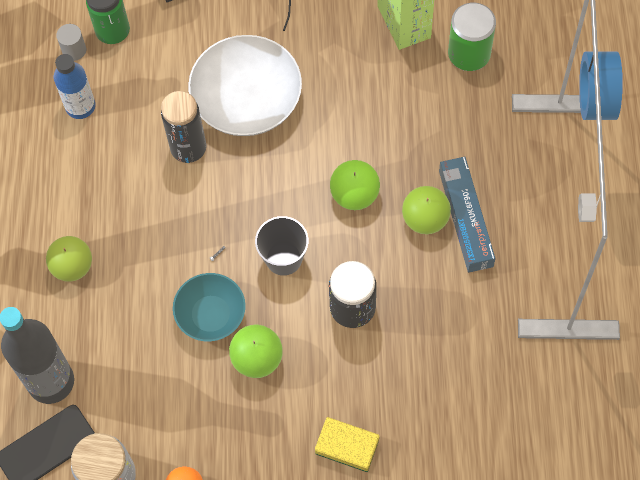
Compute the norm of the vector from the cylinder at <71, 41> to the sponge at <347, 444>. [metres]
Answer: Best guess: 0.84 meters.
If I'm looking through this camera, how far away is the nut at <587, 207>? [metres]
Answer: The camera is 2.12 meters from the nut at <587, 207>.
Could you work out the distance between the spot at pixel <354, 44> and the nut at <587, 207>? [metres]
Answer: Approximately 0.65 meters.
Tell me the distance from the viewpoint to the cylinder at <71, 41>. [metres]
Answer: 2.56 meters from the camera.
